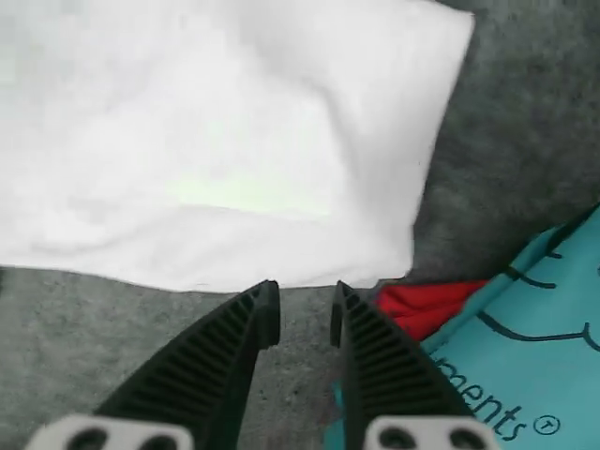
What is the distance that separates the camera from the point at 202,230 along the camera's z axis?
0.20 meters

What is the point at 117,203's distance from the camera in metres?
0.20

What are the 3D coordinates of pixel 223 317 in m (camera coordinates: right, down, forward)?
(-0.022, 0.024, 0.109)

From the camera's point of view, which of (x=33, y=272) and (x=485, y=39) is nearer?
(x=485, y=39)

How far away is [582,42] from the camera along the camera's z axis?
0.17m

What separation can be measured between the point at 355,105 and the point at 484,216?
81 mm

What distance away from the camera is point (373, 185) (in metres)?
0.19

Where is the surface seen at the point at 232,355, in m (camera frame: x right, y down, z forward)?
(-0.018, 0.030, 0.096)

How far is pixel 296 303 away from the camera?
0.22m

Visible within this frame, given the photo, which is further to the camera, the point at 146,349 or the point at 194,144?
the point at 146,349

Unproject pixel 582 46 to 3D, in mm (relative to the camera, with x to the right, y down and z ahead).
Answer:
(112, -74, 173)

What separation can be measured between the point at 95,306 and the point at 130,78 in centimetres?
11.5

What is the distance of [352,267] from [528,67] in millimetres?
116

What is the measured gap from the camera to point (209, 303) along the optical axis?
0.712 ft

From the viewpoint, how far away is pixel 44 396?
0.24 meters

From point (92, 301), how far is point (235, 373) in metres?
0.15

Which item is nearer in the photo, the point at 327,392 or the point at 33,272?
the point at 33,272

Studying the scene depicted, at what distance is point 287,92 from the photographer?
0.18 meters

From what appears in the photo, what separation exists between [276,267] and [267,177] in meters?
0.05

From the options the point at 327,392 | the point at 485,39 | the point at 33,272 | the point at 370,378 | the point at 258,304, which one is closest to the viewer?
the point at 370,378

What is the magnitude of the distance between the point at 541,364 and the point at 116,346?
0.21 metres

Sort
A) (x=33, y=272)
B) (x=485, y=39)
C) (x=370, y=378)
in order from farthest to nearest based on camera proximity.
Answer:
1. (x=33, y=272)
2. (x=485, y=39)
3. (x=370, y=378)

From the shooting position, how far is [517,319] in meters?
0.18
